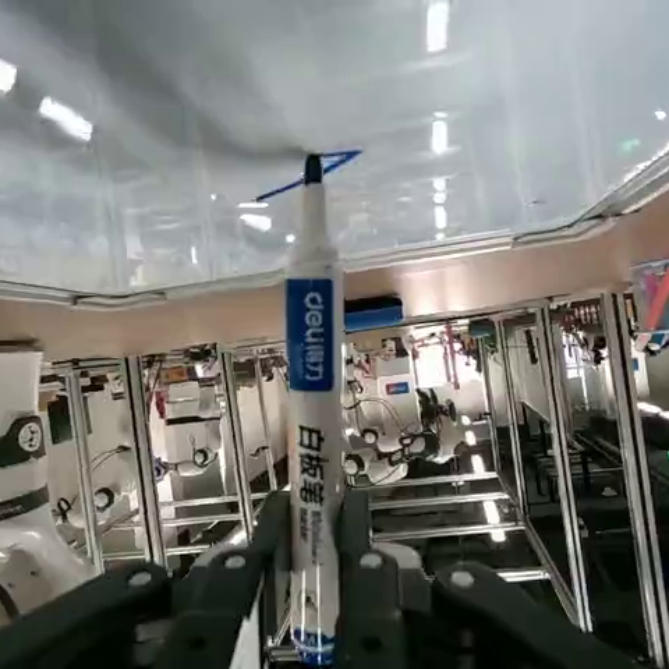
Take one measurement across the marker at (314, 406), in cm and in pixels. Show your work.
Physical span: about 1.3 cm
Edges: (288, 407), (342, 406)
Span in pixels = sqrt((342 - 288)^2 + (407 - 406)^2) = 54 px
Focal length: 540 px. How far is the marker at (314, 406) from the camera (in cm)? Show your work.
Distance = focal length * physical span / span in pixels = 540 * 1.3 / 54 = 13.0 cm
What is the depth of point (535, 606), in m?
0.09
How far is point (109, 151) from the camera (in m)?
0.12
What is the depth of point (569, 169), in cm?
18.8
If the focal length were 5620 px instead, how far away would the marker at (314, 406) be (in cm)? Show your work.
Distance = focal length * physical span / span in pixels = 5620 * 1.3 / 54 = 135.3 cm
